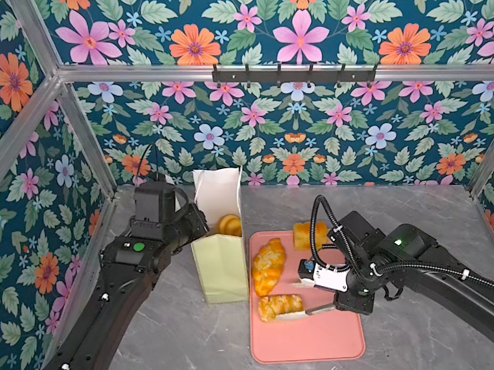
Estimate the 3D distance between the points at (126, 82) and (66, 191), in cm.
33.8
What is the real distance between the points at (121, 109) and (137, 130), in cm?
7.5
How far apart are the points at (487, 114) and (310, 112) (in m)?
0.490
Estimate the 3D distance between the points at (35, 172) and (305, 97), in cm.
69.8
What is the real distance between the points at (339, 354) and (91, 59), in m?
0.926
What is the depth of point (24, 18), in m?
0.832
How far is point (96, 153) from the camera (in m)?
1.148
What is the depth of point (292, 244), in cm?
106.5
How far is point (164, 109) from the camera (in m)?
1.048
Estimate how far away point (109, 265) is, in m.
0.536
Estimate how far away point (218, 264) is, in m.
0.844
